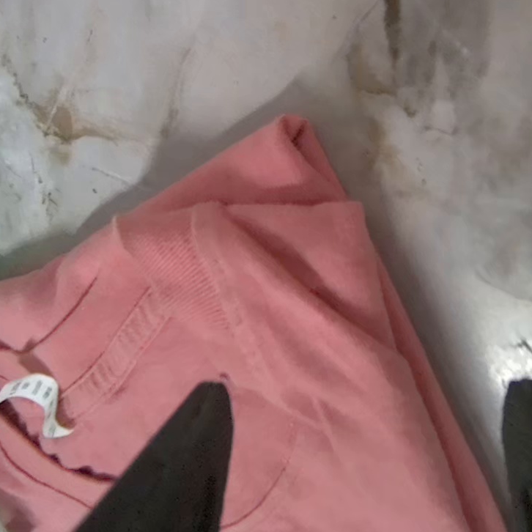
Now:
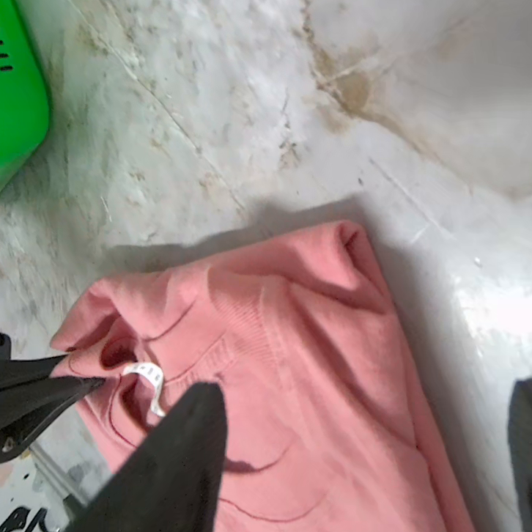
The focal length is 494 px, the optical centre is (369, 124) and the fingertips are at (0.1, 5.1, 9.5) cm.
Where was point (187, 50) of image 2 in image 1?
out of view
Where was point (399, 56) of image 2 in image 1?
[74, 77]
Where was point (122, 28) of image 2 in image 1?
out of view
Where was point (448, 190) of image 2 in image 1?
[137, 156]
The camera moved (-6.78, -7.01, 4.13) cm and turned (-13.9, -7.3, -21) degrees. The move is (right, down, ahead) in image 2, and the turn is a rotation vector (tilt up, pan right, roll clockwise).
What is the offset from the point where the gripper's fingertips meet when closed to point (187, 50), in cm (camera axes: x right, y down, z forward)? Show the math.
Same point in image 1: out of view, so can't triangulate
Depth ~ 18.8 cm
Right of the camera ~ -6.9 cm
Down from the camera ~ -2.6 cm
Offset = (right, down, depth) - fingertips = (-6.9, -2.6, 18.8) - (0.1, 5.1, 9.5) = (-7.0, -7.7, 9.3) cm
Between the fingers? no
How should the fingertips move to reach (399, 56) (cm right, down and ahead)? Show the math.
Same point in image 1: (74, 77)
Lens distortion: small
With the camera's turn undone = (74, 77) rotated by (13.9, 7.3, 21) degrees = (192, -135)
Shift in x = 192 - 399 = -207 px
Pixels from centre = 192 - 369 = -177 px
Depth = (focal length * move right - pixels from centre * move ahead) / shift = (494 * (-6.78) - (-177) * 4.13) / (-207) = (-3349.32 - (-731.01)) / (-207) = -2618.31 / (-207) = 12.6 cm
Right of the camera = (x - centre x) * depth / focal length = (399 - 369) * 12.6 / 494 = 0.8 cm
Down from the camera = (y - centre y) * depth / focal length = (56 - 124) * 12.6 / 494 = -1.7 cm
Offset = (right, down, depth) - fingertips = (0.8, -1.7, 12.6) - (0.1, 5.1, 9.5) = (0.7, -6.8, 3.1) cm
Between the fingers? no
